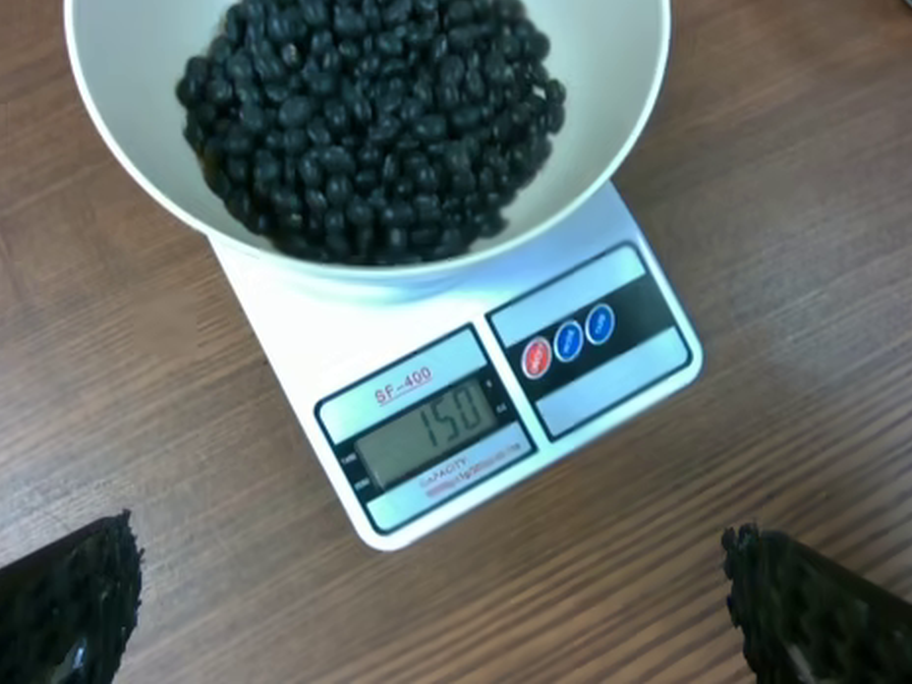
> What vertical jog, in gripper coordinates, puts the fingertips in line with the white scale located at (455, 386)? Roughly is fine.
down 5 centimeters
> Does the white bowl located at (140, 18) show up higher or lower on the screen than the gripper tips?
higher
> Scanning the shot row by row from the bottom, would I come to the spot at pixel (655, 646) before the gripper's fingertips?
yes
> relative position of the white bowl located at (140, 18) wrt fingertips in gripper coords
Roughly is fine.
left 10 centimeters, up 7 centimeters, forward 15 centimeters
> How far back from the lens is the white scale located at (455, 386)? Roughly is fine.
24 centimeters
